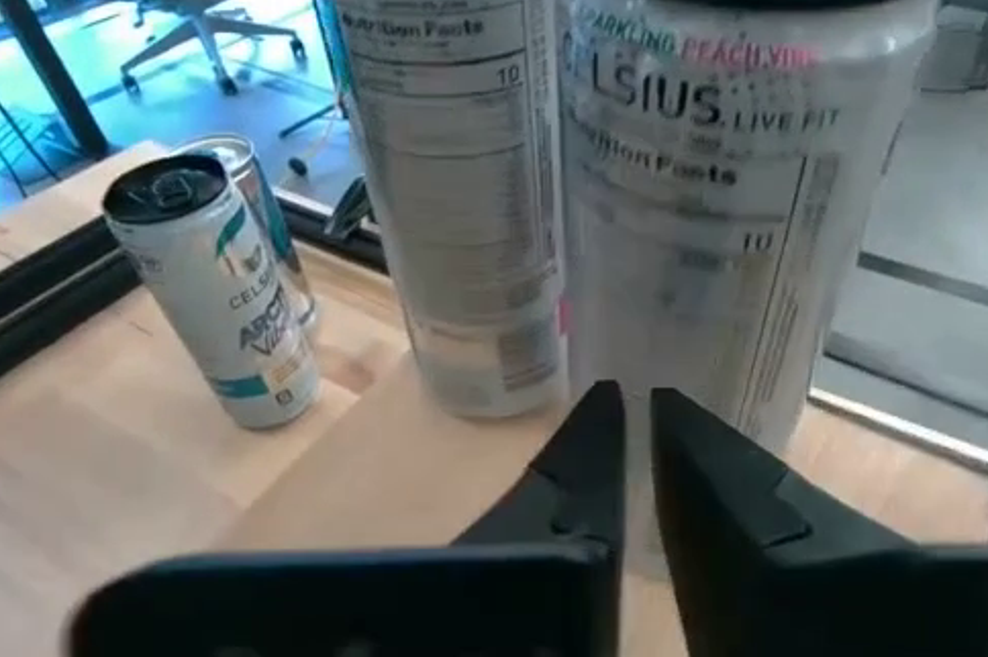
**Question:** I'm about to grab the can located at column 180, row 221. How wide is it?
(A) 5.7 cm
(B) 2.9 cm
**Answer:** A

**Question:** What size is the can located at column 180, row 221 along its longest edge?
(A) 30.7 cm
(B) 112.8 cm
(C) 58.8 cm
(D) 16.0 cm
**Answer:** D

